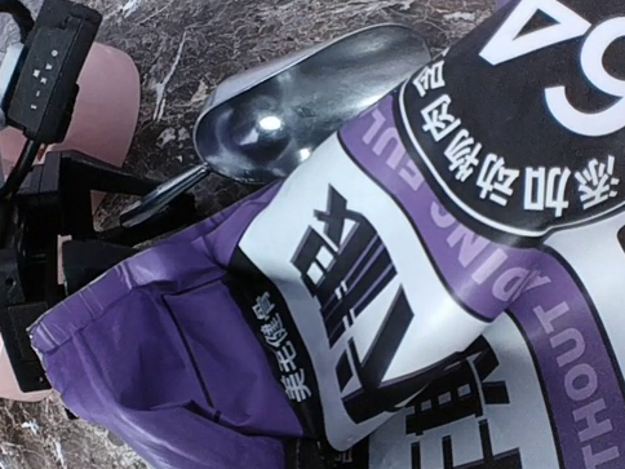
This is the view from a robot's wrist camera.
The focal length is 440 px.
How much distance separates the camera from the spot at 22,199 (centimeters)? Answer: about 15.7 cm
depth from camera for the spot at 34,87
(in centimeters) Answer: about 12.5 cm
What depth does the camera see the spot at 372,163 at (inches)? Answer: about 3.5 in
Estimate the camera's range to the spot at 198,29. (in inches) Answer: about 11.0 in
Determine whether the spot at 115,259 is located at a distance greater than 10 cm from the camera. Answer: yes
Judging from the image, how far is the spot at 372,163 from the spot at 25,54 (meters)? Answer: about 0.124 m
